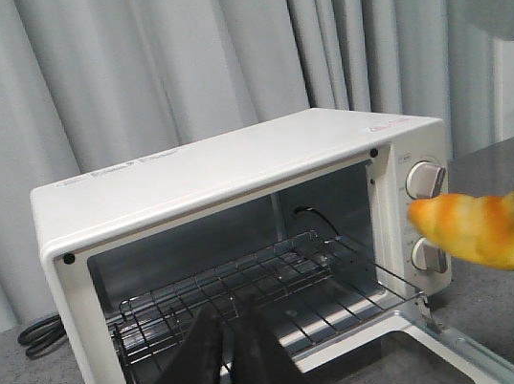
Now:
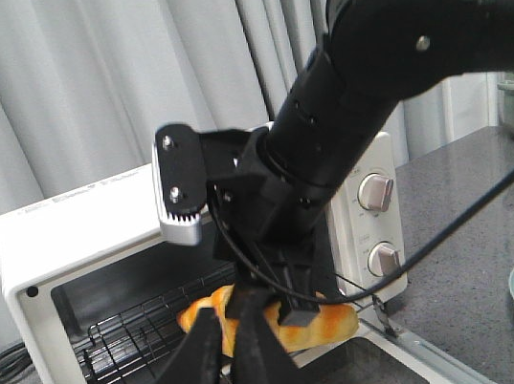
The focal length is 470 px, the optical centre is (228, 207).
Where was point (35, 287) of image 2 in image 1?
[72, 254]
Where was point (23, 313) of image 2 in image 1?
[59, 280]
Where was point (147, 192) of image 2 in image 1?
[186, 169]
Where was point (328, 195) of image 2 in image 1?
moved
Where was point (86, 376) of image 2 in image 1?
[117, 351]
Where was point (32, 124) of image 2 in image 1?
[73, 101]
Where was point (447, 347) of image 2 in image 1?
[492, 347]
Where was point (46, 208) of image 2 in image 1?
[84, 182]
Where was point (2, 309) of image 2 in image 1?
[36, 281]
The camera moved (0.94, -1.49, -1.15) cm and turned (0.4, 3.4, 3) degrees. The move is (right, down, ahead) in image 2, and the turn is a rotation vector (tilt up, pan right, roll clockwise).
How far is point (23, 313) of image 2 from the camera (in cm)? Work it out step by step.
Same point in image 1: (59, 280)
Lens distortion: small
With the camera's turn undone = (59, 280) rotated by (-0.4, -3.4, -3) degrees = (31, 295)
Parallax in y = 295 - 313 = -18 px
Pixels from centre = 295 - 207 = 88 px
Depth = (focal length · move down - pixels from centre · move ahead) / parallax = (470 · (-1.49) - 88 · (-1.15)) / (-18) = (-700.3 - (-101.2)) / (-18) = -599.1 / (-18) = 33.3 cm
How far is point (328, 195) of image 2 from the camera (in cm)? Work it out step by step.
Same point in image 1: it moved, so can't triangulate
Depth by eye ≈ 27.5 cm
